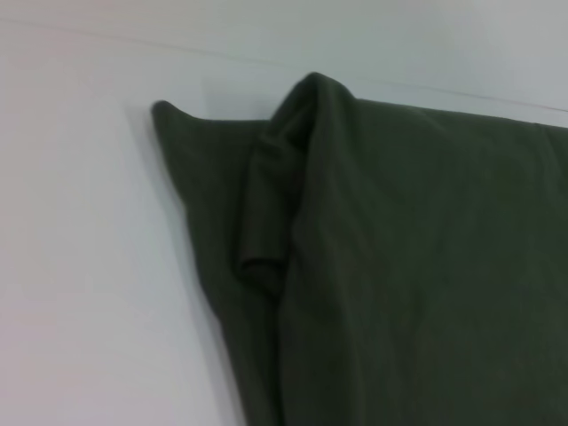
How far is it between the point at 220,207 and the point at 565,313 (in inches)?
7.89

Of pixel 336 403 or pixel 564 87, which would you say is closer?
pixel 336 403

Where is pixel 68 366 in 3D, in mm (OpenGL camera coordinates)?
(-74, -53, -192)

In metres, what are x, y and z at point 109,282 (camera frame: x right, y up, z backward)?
(-0.066, -0.026, -0.212)

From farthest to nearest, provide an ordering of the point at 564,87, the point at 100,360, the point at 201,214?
the point at 564,87, the point at 201,214, the point at 100,360

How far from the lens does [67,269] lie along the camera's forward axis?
8.12 inches

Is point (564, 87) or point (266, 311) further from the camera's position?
point (564, 87)

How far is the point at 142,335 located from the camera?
0.209 metres

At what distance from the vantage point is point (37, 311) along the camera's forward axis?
19.5cm

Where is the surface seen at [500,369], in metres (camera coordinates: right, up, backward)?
(0.107, -0.073, -0.261)

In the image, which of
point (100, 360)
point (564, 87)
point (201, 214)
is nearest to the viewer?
point (100, 360)

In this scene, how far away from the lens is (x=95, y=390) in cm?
19.3

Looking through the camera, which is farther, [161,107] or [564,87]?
[564,87]

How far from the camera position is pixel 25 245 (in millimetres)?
203

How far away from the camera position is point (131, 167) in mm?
238

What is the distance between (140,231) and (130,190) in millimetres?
19

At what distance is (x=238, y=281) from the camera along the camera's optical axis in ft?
0.754

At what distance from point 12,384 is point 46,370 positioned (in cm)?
1.1

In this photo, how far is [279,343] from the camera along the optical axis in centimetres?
22.5

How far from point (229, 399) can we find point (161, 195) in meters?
0.091

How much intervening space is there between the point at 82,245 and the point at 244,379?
8.2cm

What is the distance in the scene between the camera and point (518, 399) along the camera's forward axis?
25.9 cm
